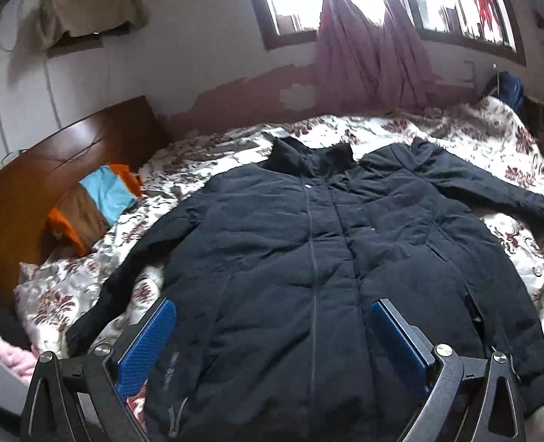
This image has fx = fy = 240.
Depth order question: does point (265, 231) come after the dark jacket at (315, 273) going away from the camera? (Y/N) Y
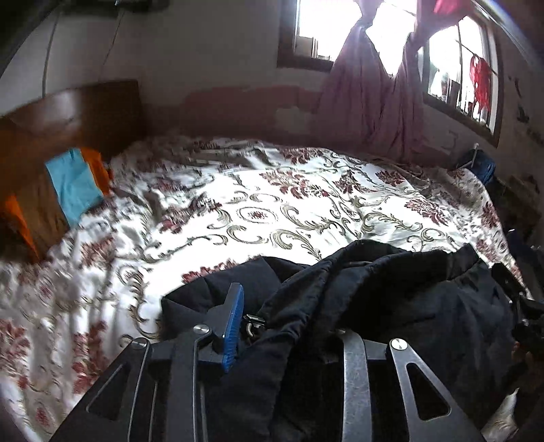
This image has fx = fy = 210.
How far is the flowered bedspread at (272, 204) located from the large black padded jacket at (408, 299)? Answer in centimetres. 35.2
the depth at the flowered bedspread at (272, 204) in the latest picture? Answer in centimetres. 44.0
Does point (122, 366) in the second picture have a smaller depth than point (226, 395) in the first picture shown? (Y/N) Y
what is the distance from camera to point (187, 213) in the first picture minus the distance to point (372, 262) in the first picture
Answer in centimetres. 15.5
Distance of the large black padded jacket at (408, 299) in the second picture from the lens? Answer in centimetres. 11.7
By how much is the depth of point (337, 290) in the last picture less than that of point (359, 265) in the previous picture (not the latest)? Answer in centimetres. 18.9
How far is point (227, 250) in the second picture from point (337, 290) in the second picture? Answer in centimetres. 22.3
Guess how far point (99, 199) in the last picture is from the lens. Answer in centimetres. 50.1
